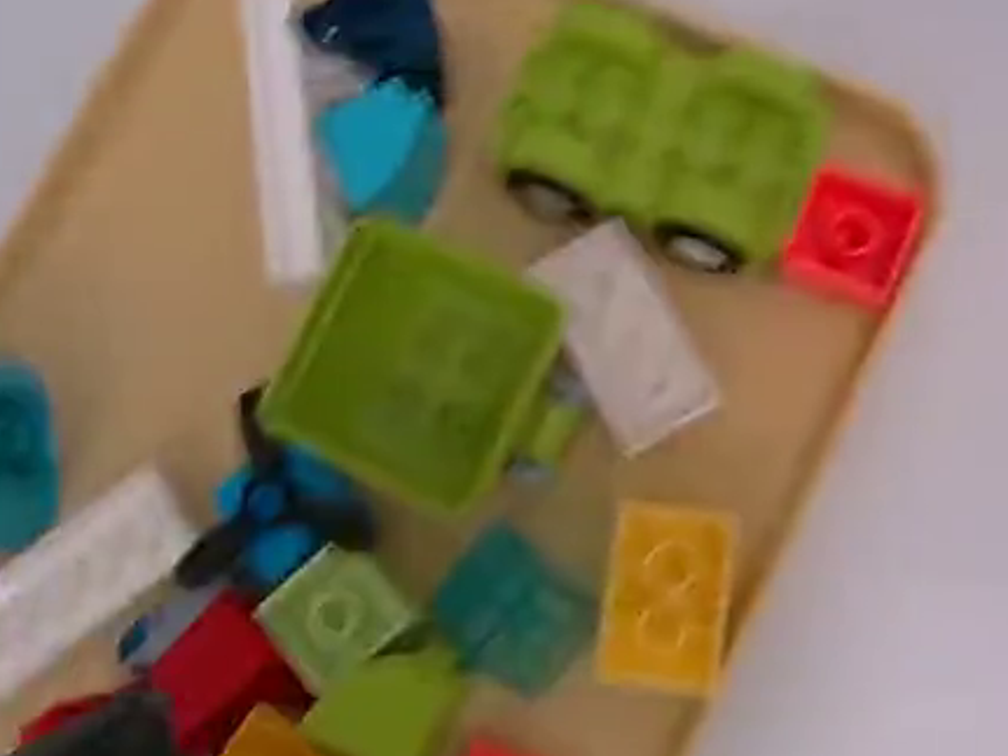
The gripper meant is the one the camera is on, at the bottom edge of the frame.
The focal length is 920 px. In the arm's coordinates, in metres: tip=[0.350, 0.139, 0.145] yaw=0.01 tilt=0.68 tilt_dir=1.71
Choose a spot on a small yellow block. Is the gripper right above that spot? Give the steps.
Small yellow block: pixel (670, 595)
Going straight down, the gripper lands at: (687, 653)
Gap right in the image: about -0.004 m
Gap up in the image: about 0.015 m
Image right, in the arm's axes = (cos(yaw), sin(yaw)) = (cos(0.01), sin(0.01)) = (1.000, 0.010)
Image up, in the arm's axes = (-sin(yaw), cos(yaw)) = (-0.010, 1.000)
Move = gap right * image right + gap up * image up = -0.004 * (1.000, 0.010) + 0.015 * (-0.010, 1.000) = (-0.004, 0.015) m
New position = tip + move = (0.350, 0.139) + (-0.004, 0.015) = (0.346, 0.154) m
Distance to move = sqrt((-0.004)^2 + 0.015^2) = 0.016 m
Lined up (within 0.02 m)? 0.016 < 0.02, so yes
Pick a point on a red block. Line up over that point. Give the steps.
Red block: pixel (857, 237)
Going straight down, the gripper lands at: (687, 653)
Gap right in the image: about 0.052 m
Gap up in the image: about 0.114 m
Image right, in the arm's axes = (cos(yaw), sin(yaw)) = (cos(0.01), sin(0.01)) = (1.000, 0.010)
Image up, in the arm's axes = (-sin(yaw), cos(yaw)) = (-0.010, 1.000)
Move = gap right * image right + gap up * image up = 0.052 * (1.000, 0.010) + 0.114 * (-0.010, 1.000) = (0.051, 0.115) m
New position = tip + move = (0.350, 0.139) + (0.051, 0.115) = (0.401, 0.254) m
Distance to move = sqrt(0.051^2 + 0.115^2) = 0.126 m
Lined up to begin with (within 0.02 m)? 0.126 >= 0.02, so no
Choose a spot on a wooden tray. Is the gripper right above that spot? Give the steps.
Wooden tray: pixel (136, 289)
Going straight down, the gripper lands at: (687, 653)
Gap right in the image: about -0.180 m
Gap up in the image: about 0.117 m
Image right, in the arm's axes = (cos(yaw), sin(yaw)) = (cos(0.01), sin(0.01)) = (1.000, 0.010)
Image up, in the arm's axes = (-sin(yaw), cos(yaw)) = (-0.010, 1.000)
Move = gap right * image right + gap up * image up = -0.180 * (1.000, 0.010) + 0.117 * (-0.010, 1.000) = (-0.181, 0.115) m
New position = tip + move = (0.350, 0.139) + (-0.181, 0.115) = (0.169, 0.254) m
Distance to move = sqrt((-0.181)^2 + 0.115^2) = 0.214 m
Lined up (within 0.02 m)? 0.214 >= 0.02, so no
